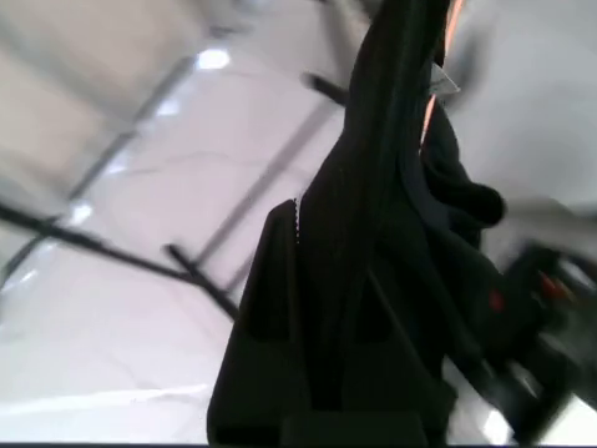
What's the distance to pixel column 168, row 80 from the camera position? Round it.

151 centimeters

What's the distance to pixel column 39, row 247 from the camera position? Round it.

146 centimeters

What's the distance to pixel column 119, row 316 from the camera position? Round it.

128 centimeters

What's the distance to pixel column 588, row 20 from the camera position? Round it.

118 centimeters

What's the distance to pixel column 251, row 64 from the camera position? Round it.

147 centimeters

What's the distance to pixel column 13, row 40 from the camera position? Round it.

106 centimeters

